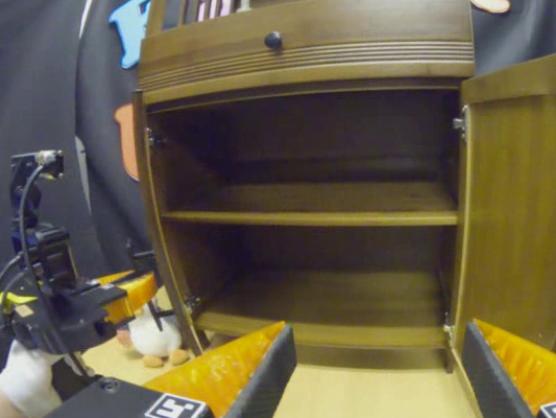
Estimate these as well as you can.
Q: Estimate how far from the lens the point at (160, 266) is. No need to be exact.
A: 64 centimeters
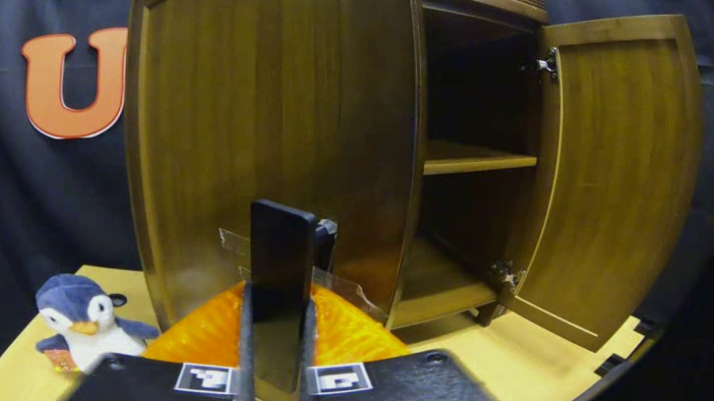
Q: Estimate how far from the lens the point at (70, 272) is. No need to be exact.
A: 60 centimeters
